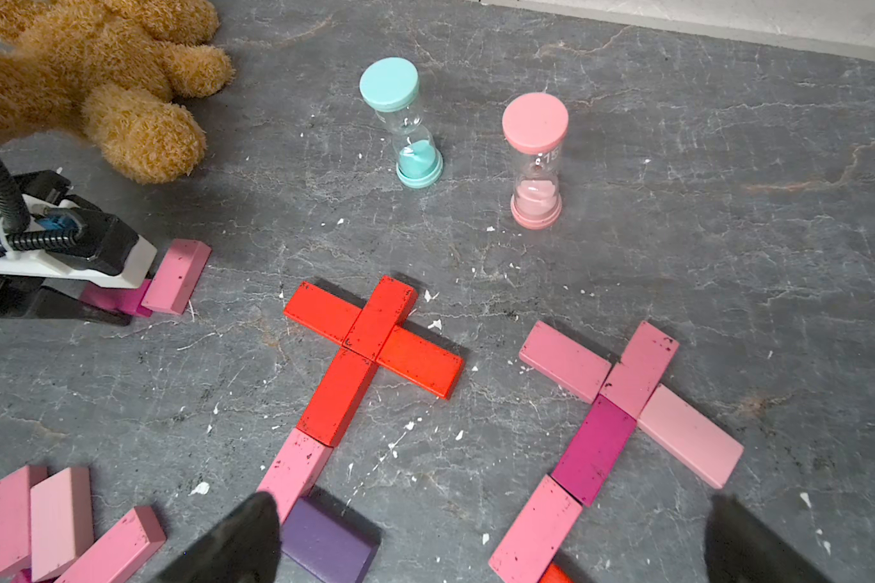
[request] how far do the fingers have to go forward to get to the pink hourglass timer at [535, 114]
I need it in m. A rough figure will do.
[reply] The remaining forward travel before the fingers are even with the pink hourglass timer at [535, 114] is 0.24 m.
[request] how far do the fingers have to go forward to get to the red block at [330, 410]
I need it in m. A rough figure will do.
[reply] The remaining forward travel before the fingers are even with the red block at [330, 410] is 0.17 m.
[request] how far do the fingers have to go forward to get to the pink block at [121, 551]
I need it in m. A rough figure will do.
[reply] The remaining forward travel before the fingers are even with the pink block at [121, 551] is 0.11 m.
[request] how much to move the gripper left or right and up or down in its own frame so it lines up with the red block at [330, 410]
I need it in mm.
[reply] The in-plane displacement from the gripper axis to the red block at [330, 410] amounts to 120 mm to the left and 132 mm down.
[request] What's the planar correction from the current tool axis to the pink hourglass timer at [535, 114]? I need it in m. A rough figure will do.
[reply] To line the gripper up with the pink hourglass timer at [535, 114] in its own frame, it should move 0.02 m to the right and 0.05 m up.
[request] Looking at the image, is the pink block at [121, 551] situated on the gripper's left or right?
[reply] To center on the pink block at [121, 551], the arm must translate left.
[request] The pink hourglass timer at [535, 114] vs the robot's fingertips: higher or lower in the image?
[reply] In the image, the pink hourglass timer at [535, 114] appears higher than the robot's fingertips.
